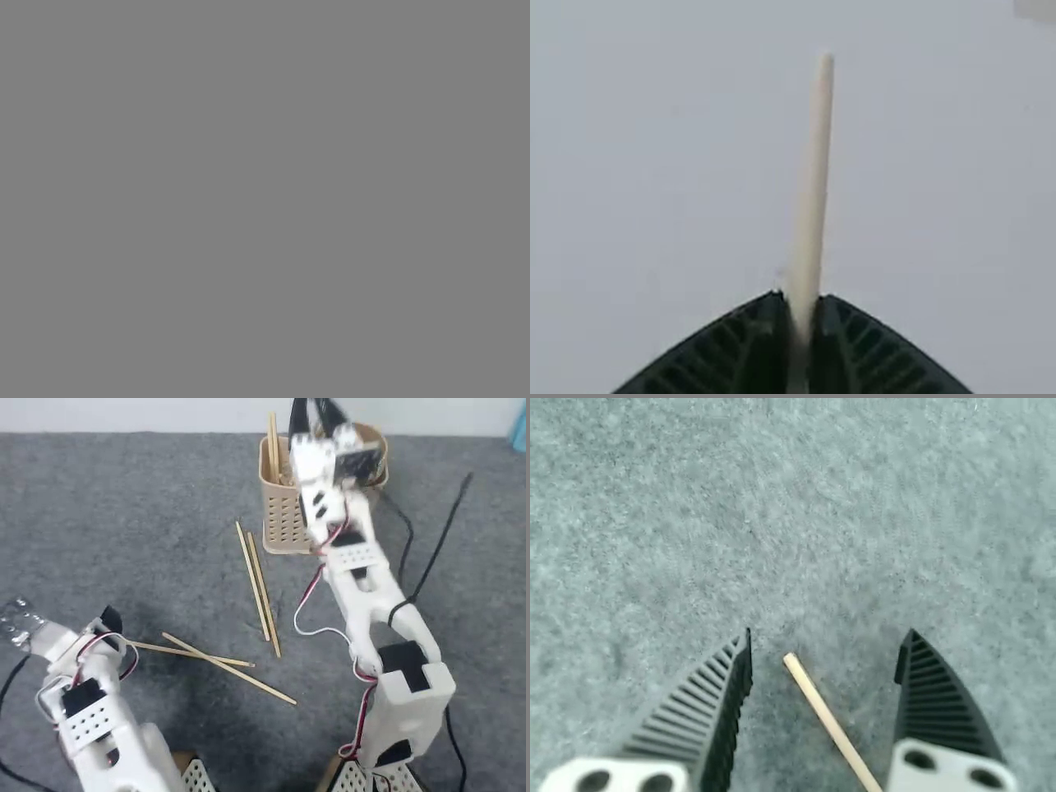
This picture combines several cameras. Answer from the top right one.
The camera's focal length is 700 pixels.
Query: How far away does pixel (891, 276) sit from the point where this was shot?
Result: It's roughly 0.297 metres from the lens.
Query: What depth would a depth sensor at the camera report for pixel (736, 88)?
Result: Approximately 0.314 metres.
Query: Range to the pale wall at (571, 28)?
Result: I'd say 0.338 metres.
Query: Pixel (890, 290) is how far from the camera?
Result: The depth is 0.297 metres.
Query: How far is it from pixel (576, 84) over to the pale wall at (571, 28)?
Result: My estimate is 0.027 metres.
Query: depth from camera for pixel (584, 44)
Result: Somewhere near 0.336 metres.
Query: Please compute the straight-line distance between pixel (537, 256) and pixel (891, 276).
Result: About 0.169 metres, straight-line.
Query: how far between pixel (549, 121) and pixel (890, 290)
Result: Somewhere around 0.179 metres.
